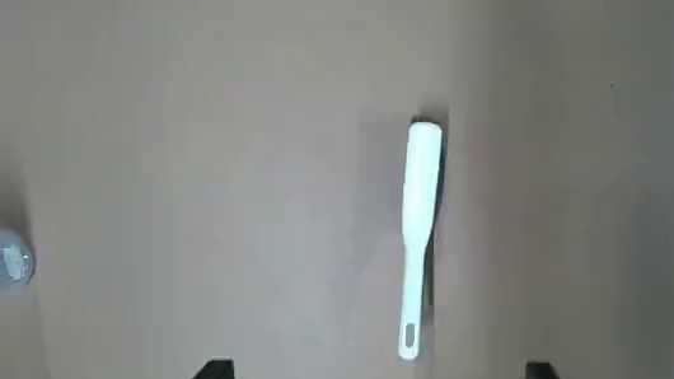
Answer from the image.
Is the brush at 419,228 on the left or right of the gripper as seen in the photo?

right

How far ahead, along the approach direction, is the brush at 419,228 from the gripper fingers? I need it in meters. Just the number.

0.426

